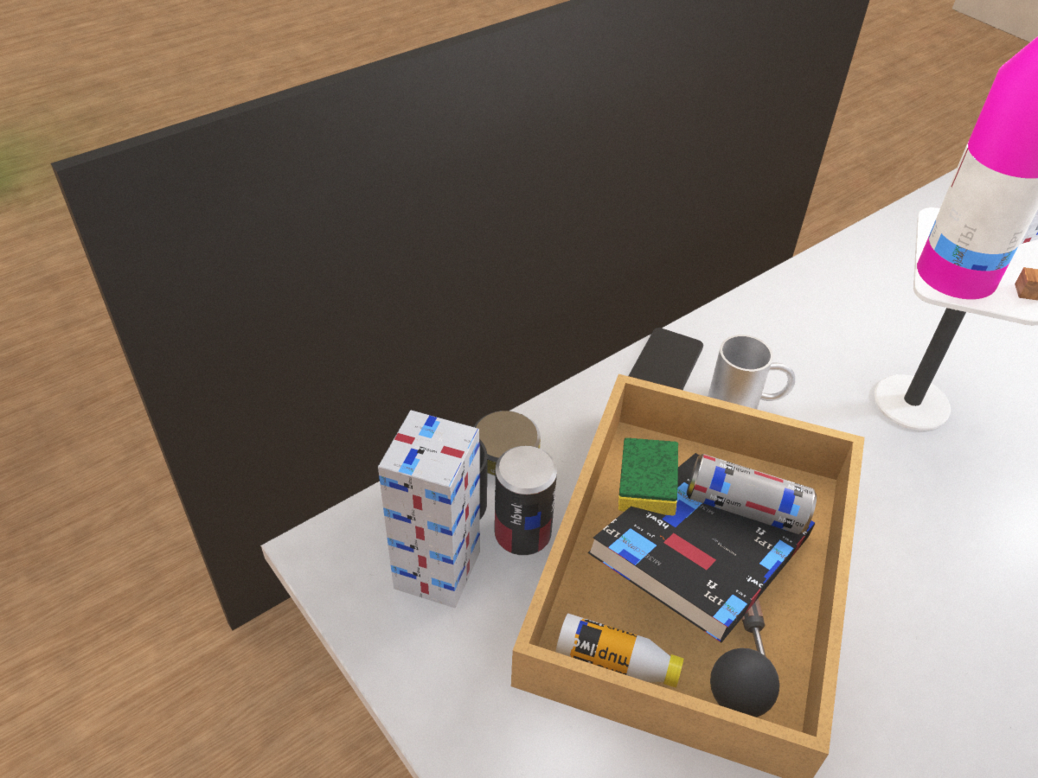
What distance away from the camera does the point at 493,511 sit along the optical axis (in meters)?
1.106

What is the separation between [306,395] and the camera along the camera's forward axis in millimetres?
1488

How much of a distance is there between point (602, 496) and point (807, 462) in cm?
25.7

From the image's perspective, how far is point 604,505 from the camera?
1113mm

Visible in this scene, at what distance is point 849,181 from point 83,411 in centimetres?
222.5

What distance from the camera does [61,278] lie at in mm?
2428

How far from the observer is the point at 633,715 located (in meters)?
0.910

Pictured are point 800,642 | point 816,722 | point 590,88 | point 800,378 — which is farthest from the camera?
point 590,88

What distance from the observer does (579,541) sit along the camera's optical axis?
1.076 meters

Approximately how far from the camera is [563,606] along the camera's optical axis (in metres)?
1.017

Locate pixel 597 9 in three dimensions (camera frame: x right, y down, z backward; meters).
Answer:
(0.115, -0.559, -1.380)

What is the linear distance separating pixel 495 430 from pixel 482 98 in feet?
1.672

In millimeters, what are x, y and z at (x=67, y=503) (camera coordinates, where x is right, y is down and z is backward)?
(-933, 237, -1936)

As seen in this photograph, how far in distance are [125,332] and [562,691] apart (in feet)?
2.367

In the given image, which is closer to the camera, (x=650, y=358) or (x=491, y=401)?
(x=650, y=358)

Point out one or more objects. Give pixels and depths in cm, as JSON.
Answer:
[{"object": "bottle", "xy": [618, 651], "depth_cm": 93.3}, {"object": "book", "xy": [697, 557], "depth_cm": 97.8}]

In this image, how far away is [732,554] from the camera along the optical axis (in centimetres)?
99.6

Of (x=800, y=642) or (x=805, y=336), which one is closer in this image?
(x=800, y=642)
